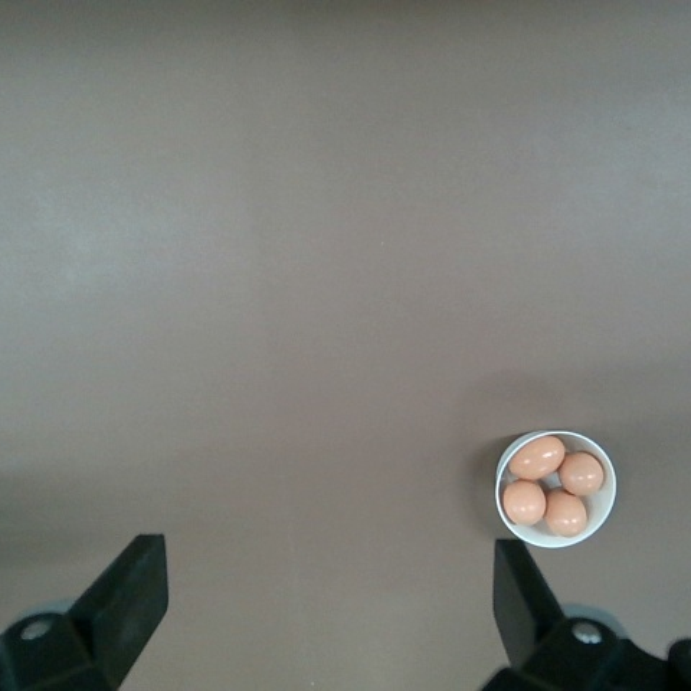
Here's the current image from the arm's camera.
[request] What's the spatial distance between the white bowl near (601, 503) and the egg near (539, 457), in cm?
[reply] 8.4 centimetres
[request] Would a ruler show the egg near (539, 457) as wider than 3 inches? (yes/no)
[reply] no
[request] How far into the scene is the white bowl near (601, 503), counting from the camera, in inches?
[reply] 21.7 inches
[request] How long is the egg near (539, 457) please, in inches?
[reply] 2.2 inches
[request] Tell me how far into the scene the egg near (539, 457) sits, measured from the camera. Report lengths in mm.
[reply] 535 millimetres
